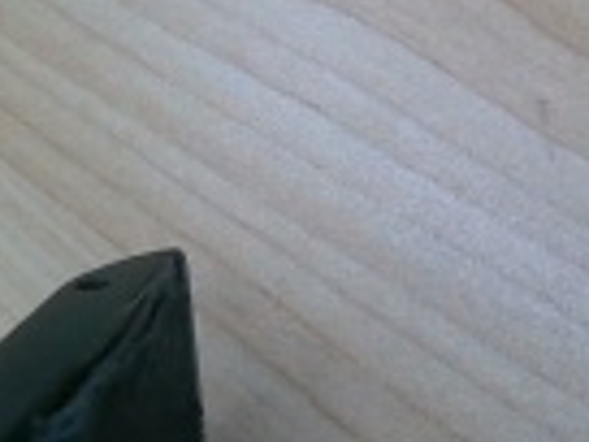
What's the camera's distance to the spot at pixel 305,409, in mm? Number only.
105
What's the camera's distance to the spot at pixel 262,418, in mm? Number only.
105
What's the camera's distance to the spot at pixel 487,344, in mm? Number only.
105
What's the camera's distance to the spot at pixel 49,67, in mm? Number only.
136
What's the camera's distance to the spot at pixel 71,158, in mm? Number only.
128
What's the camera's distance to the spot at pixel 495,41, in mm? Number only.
127
